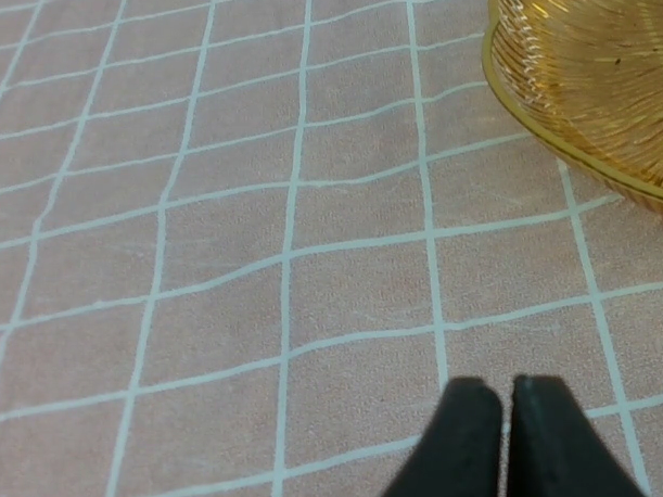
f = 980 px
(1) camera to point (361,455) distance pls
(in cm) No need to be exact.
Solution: 27 cm
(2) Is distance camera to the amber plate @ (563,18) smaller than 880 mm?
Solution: Yes
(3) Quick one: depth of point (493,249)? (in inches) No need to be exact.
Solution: 12 in
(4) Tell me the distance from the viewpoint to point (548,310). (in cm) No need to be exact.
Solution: 28 cm
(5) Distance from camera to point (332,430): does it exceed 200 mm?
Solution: Yes
